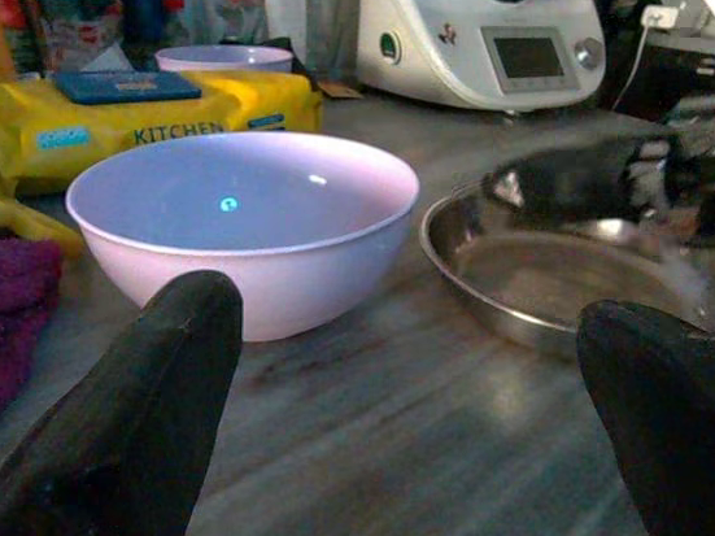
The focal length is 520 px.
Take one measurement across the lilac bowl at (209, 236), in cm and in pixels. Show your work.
Physical size ≈ 11.3 cm
Endpoints: (83, 236), (404, 236)
Size in pixels = 404 - 83 = 321 px
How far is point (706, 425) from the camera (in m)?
0.07
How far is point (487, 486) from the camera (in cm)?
16.4
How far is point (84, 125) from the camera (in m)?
0.32
